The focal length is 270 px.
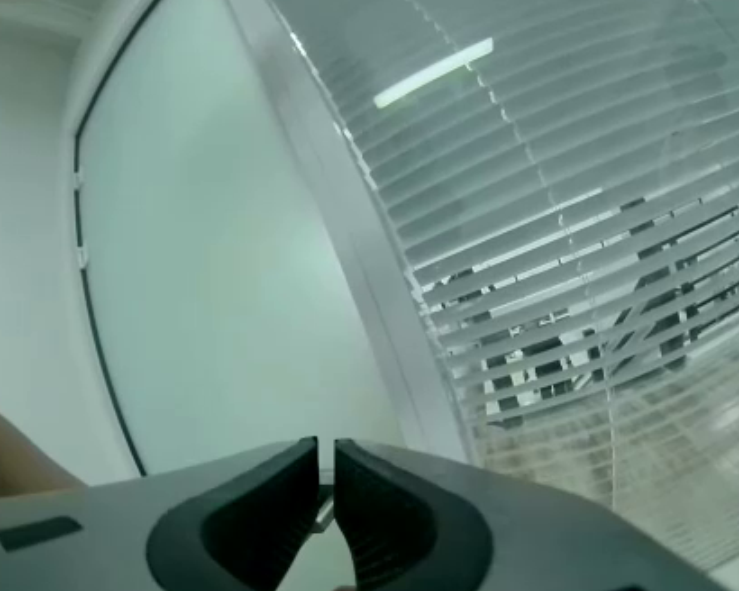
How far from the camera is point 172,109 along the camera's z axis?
40.6 cm

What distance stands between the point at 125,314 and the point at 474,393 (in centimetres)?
75.6

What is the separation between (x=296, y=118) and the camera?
28.6cm

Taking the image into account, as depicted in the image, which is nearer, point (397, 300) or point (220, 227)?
point (397, 300)

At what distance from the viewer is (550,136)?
8.49 inches

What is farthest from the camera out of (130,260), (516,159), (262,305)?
(130,260)

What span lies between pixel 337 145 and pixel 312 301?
18.2 cm

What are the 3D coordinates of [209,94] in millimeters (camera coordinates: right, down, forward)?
(-265, -358, 366)

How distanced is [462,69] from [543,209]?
0.164 metres

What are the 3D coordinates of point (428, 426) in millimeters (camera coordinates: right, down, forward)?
(61, 130, 260)

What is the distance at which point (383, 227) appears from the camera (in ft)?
0.861

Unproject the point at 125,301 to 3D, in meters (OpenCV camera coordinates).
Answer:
(-0.595, 0.013, 0.514)

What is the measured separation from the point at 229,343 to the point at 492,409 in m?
0.366

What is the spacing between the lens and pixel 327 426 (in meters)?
0.335

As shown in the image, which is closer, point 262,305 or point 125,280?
point 262,305

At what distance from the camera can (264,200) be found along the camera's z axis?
13.40 inches

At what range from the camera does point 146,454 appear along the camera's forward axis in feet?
1.842

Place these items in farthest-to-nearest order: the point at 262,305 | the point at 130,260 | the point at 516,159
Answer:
the point at 130,260 > the point at 262,305 > the point at 516,159

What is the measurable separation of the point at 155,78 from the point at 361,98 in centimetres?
58.9

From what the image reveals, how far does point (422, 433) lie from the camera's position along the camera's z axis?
26.2 cm

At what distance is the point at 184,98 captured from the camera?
391 millimetres

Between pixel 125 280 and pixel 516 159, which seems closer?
pixel 516 159

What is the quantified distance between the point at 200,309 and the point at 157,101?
0.497m
